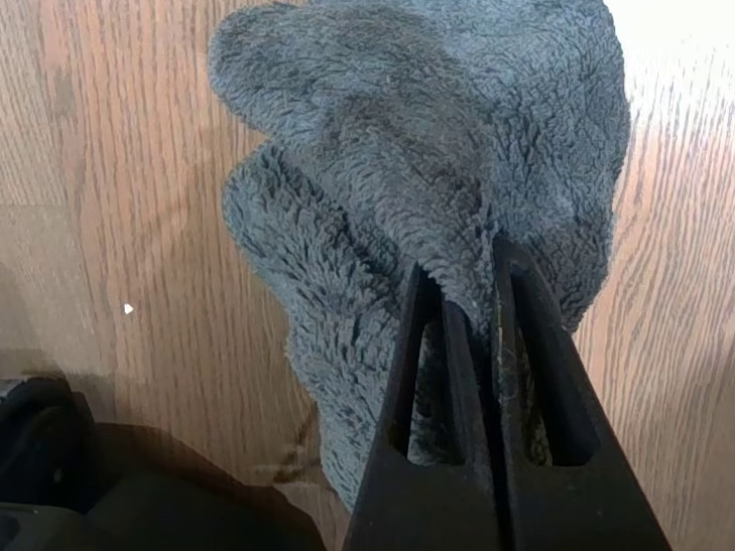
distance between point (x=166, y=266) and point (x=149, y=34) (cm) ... 16.4
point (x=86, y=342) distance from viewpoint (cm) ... 53.3
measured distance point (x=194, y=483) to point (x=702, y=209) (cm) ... 47.3
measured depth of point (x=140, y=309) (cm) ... 51.5
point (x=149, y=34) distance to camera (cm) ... 43.5
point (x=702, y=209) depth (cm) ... 44.7
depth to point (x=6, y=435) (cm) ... 46.3
